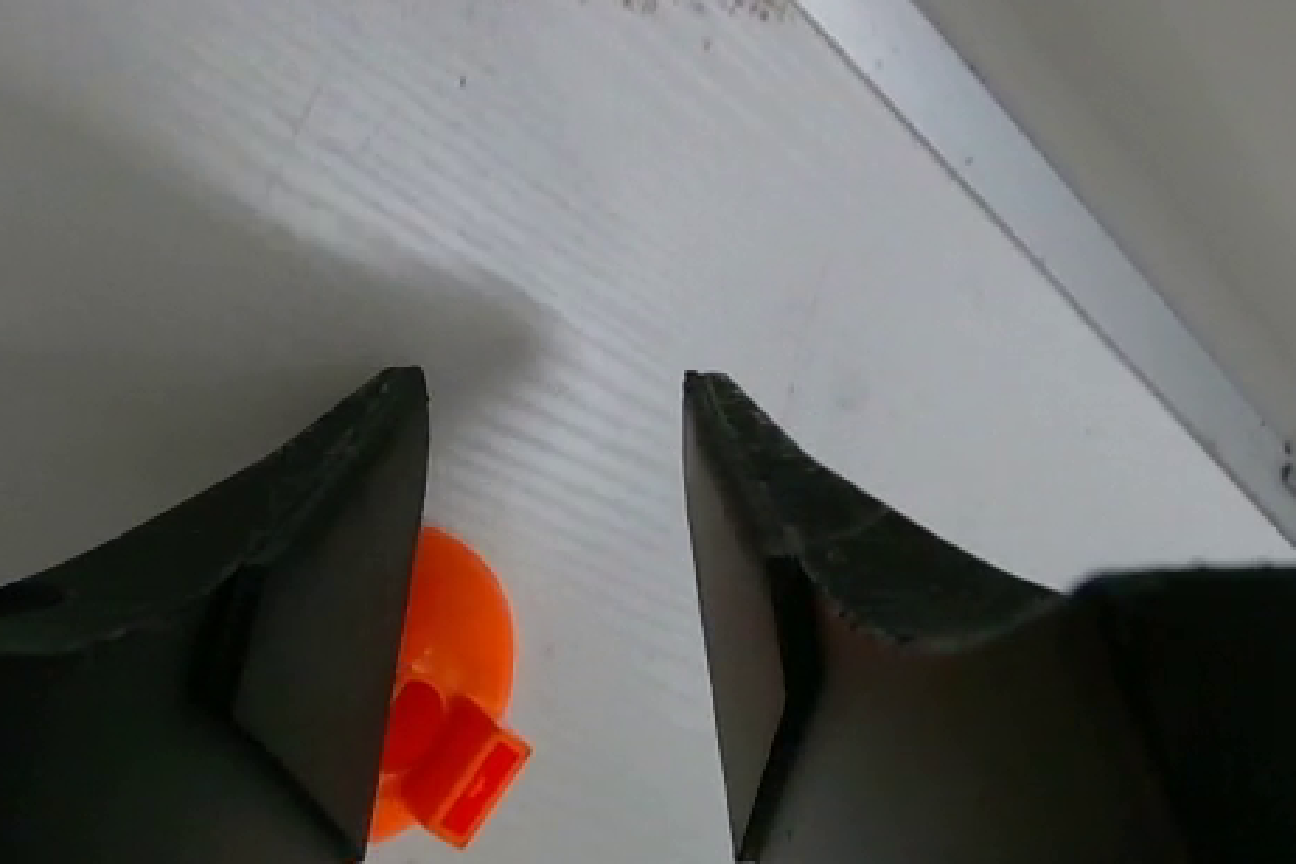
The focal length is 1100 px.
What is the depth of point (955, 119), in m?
0.222
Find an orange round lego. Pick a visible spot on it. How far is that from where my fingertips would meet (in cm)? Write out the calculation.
Where the fingertips would meet: at (545, 393), depth ≈ 14.9 cm
Orange round lego: at (453, 761), depth ≈ 14.0 cm
Ahead = object depth - fingertip depth = 14.0 - 14.9 = -0.9 cm
Right of the fingertips ≈ -1.1 cm
Down from the fingertips ≈ 4.6 cm
Straight-line distance = sqrt(ahead^2 + right^2 + down^2) = sqrt((-0.9)^2 + (-1.1)^2 + 4.6^2) = 4.8 cm
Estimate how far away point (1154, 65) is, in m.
0.208
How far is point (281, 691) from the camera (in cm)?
8.4
